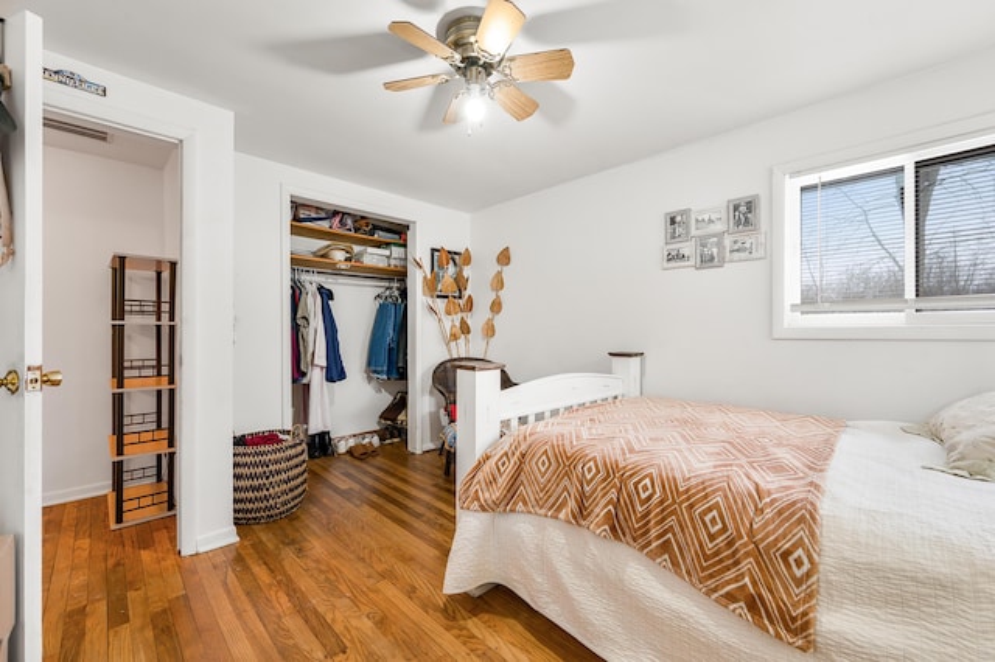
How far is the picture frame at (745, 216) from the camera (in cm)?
220.3
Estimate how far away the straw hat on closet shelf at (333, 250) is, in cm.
329.7
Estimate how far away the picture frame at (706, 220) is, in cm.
232.8
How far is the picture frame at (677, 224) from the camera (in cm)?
245.1
